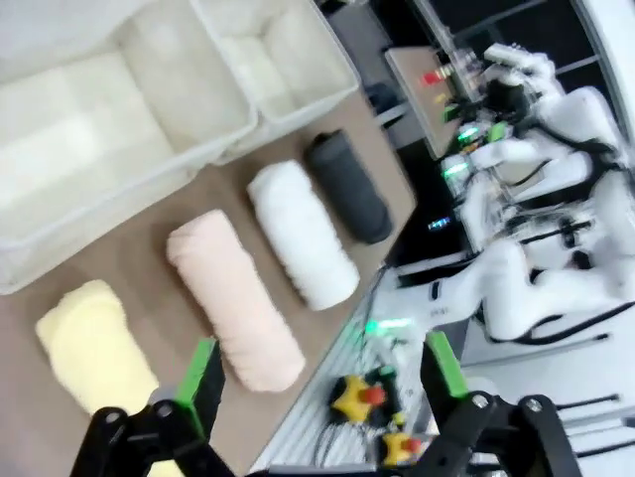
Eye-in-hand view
Give a pixel on the yellow towel, and its distance along the optical axis in cm. -> (94, 348), 23 centimetres
I'd like the distance from the camera to the spot at pixel (184, 149). Use cm. Round it. -> approx. 40 centimetres
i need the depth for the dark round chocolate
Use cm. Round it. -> I can't find the dark round chocolate in this picture.
Work out how far the spot at pixel (105, 370) is from the camera's viewpoint. Use cm. Round it. -> approx. 24 centimetres
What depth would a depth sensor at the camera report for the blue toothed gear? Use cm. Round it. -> This photo doesn't show any blue toothed gear.
